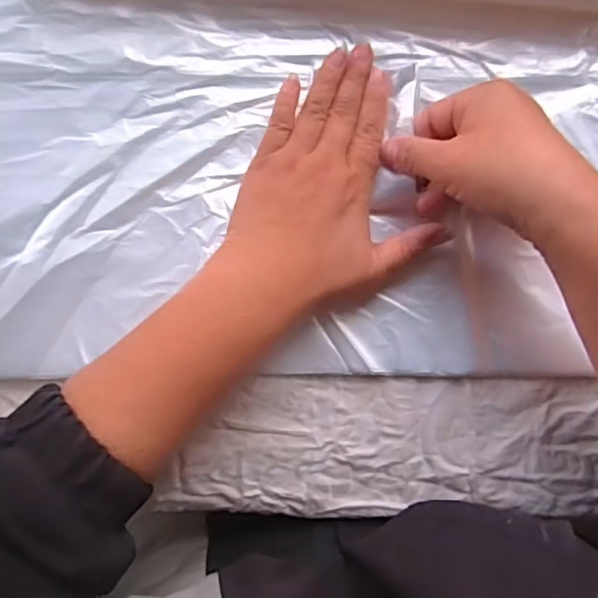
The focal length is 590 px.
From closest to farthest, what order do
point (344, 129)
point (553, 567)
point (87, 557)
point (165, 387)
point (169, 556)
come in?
point (553, 567) < point (87, 557) < point (165, 387) < point (344, 129) < point (169, 556)

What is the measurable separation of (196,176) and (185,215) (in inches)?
0.93

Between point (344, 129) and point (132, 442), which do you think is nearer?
point (132, 442)

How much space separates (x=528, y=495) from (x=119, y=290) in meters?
0.26

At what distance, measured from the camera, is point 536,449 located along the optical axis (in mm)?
344

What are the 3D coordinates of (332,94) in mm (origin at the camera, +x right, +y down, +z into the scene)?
(19, -117, 331)

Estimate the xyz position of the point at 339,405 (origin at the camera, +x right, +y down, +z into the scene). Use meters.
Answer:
(0.023, 0.060, 0.343)

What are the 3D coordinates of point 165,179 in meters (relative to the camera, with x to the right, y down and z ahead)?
(-0.077, -0.069, 0.337)

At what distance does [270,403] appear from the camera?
1.123ft

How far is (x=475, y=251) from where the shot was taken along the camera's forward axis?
341 mm

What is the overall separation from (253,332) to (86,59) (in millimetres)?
189

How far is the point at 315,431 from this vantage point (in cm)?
34.4

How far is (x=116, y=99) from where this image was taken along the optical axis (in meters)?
0.34

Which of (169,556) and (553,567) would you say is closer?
(553,567)

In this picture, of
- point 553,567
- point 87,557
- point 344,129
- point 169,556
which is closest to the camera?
point 553,567

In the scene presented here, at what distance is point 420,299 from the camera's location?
13.45 inches

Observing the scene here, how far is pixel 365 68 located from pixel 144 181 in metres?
0.14

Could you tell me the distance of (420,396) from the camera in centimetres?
34.5

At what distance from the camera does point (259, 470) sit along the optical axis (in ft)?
1.13

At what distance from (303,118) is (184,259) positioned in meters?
0.10

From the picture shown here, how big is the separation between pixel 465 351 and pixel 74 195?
23.8cm

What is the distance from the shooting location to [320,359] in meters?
0.34

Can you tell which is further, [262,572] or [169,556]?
[169,556]
